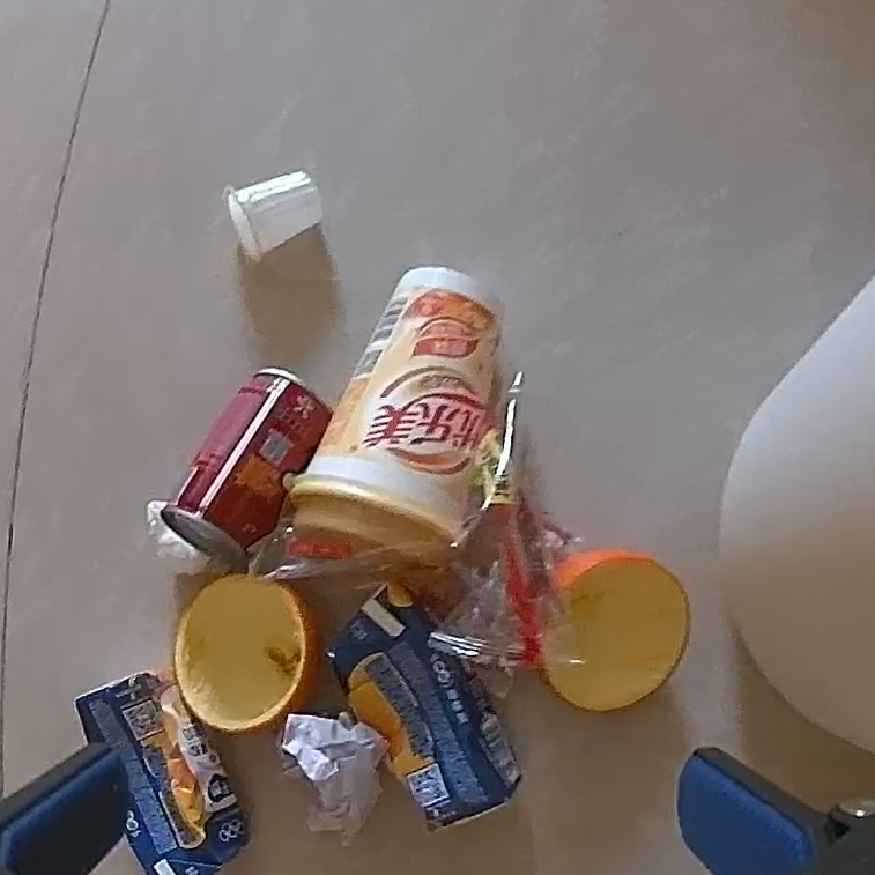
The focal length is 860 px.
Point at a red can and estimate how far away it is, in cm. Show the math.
Position in the image: (251, 458)
Endpoints: (207, 438), (287, 492)
Size in pixels = √((287 - 207)² + (492 - 438)²) = 97 px
True size ≈ 4.6 cm
Distance = focal length · true size / size in pixels = 860 · 4.6 / 97 = 40.8 cm
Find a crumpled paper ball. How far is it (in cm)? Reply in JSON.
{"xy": [338, 770], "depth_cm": 36.8}
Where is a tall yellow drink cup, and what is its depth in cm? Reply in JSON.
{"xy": [415, 423], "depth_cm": 36.9}
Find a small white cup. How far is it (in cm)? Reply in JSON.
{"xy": [276, 209], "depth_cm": 41.7}
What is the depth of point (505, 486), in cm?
36.0
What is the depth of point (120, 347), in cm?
44.4
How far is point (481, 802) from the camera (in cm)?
37.1
